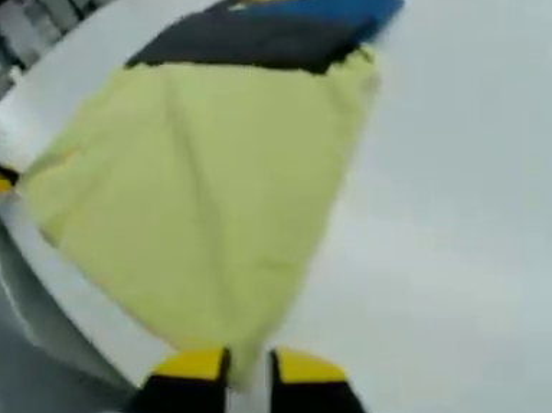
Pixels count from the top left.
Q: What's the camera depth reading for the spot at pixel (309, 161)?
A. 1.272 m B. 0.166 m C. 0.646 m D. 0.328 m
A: B
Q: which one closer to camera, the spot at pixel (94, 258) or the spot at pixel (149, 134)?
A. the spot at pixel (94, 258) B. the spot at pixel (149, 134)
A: A
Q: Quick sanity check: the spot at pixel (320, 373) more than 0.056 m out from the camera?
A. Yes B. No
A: A
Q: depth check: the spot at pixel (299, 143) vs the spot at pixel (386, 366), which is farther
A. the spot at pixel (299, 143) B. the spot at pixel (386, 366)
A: A
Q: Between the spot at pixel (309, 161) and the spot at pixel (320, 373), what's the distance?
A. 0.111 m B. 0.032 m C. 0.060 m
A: A
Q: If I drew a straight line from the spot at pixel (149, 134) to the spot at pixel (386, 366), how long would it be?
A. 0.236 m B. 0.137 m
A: A
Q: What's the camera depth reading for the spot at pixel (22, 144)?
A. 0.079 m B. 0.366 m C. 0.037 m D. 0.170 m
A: B
